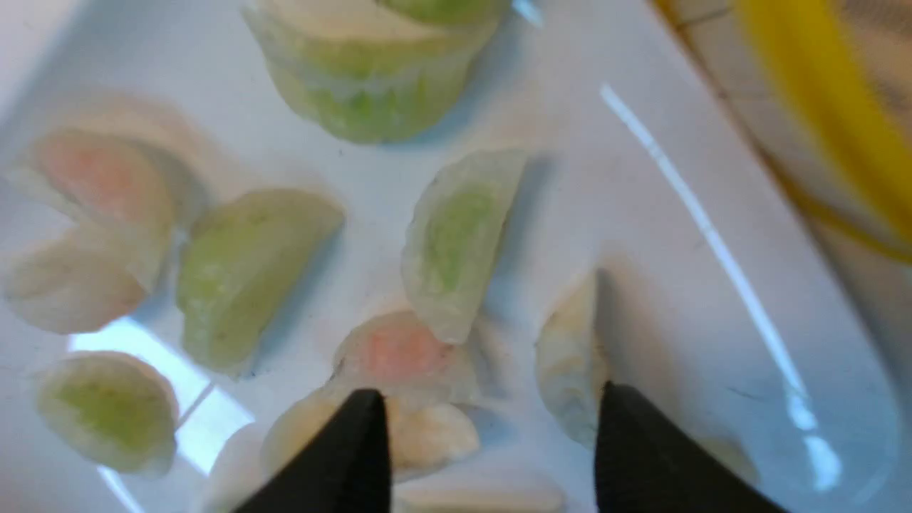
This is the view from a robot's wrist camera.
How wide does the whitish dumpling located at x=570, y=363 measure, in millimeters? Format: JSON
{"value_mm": 19}

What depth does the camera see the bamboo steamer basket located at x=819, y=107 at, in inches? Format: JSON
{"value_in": 4.2}

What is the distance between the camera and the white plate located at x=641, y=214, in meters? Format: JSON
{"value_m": 0.173}

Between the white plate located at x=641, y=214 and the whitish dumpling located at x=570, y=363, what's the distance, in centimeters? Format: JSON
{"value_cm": 4.5}

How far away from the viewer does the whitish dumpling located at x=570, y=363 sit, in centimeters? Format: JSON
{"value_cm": 18.0}

